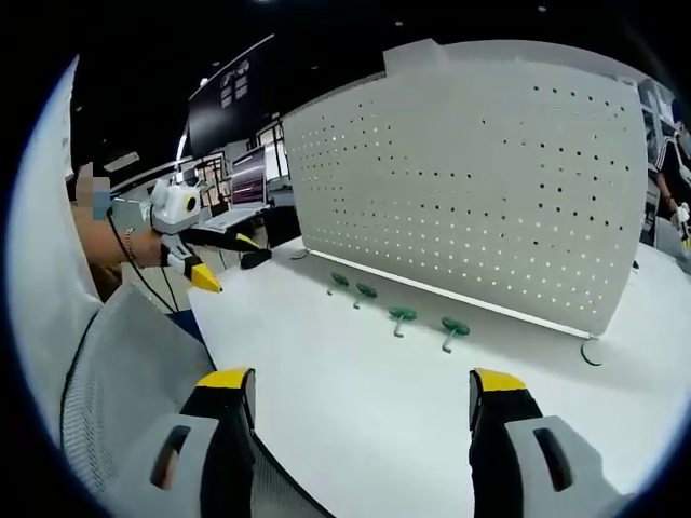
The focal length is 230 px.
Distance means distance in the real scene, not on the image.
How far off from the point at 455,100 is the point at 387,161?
154mm

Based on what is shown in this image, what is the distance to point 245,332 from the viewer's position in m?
0.345

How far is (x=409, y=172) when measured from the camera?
330mm

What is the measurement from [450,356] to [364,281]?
24.2 cm

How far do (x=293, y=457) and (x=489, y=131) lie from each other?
0.436 m

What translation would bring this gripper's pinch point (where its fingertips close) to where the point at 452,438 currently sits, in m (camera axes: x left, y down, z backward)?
(-0.081, 0.114, -0.035)

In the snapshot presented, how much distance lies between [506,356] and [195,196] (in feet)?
1.629

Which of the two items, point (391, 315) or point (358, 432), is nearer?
point (358, 432)

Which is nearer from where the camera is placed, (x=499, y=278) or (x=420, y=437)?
(x=420, y=437)

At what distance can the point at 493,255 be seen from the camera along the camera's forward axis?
291 millimetres

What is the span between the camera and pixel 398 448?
0.165 m

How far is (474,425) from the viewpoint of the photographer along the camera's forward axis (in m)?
0.067

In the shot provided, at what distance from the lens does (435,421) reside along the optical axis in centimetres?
18.5

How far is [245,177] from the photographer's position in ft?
2.764

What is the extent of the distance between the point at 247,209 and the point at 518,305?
945 millimetres

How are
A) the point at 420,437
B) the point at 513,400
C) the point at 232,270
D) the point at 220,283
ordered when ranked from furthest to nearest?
1. the point at 232,270
2. the point at 220,283
3. the point at 420,437
4. the point at 513,400

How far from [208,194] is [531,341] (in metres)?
5.216

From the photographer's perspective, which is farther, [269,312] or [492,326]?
[269,312]

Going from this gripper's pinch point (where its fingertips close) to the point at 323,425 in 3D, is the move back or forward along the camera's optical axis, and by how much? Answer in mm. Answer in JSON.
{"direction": "forward", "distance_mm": 69}

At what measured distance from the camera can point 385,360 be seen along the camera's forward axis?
0.895 ft

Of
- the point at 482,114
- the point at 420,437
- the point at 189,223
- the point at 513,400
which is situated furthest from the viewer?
the point at 189,223

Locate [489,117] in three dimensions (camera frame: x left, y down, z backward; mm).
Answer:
(-167, -190, -210)

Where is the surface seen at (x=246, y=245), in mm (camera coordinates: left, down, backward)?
(190, -35, -354)

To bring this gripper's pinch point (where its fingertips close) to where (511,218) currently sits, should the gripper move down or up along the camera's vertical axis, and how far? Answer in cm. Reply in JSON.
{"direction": "up", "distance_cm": 11.9}

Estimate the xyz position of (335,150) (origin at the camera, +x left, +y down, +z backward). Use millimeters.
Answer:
(47, -230, -413)

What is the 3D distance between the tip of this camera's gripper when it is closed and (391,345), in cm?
17.9

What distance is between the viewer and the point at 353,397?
22.8 cm
